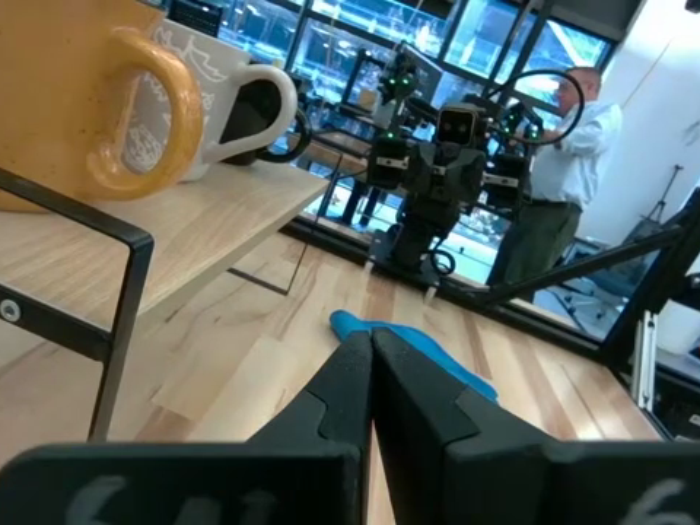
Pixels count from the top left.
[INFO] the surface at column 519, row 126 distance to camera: 0.622 m.
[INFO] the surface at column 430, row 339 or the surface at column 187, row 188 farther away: The surface at column 430, row 339.
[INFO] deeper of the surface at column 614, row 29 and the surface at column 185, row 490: The surface at column 614, row 29.
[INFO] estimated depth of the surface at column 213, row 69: 0.275 m.
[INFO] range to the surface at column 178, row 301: 0.183 m.
